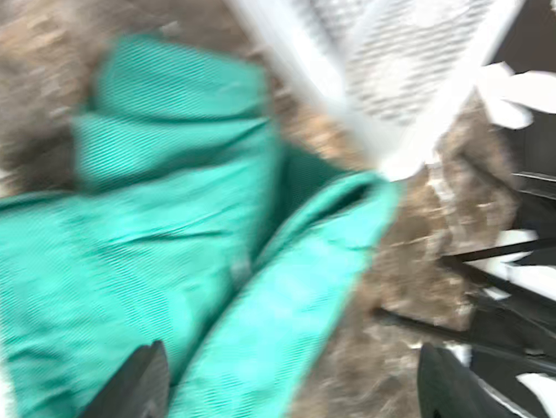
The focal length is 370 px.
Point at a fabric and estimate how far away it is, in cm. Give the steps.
Location: (212, 237)
Edges: (18, 196), (321, 347)
Size in the image = √((321 − 18)² + (347 − 196)²) = 339 px
Physical size ≈ 17.4 cm
Depth = focal length × physical size / size in the image = 370 × 17.4 / 339 = 19.0 cm
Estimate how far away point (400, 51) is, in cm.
31.8
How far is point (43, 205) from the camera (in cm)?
16.3
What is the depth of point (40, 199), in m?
0.164
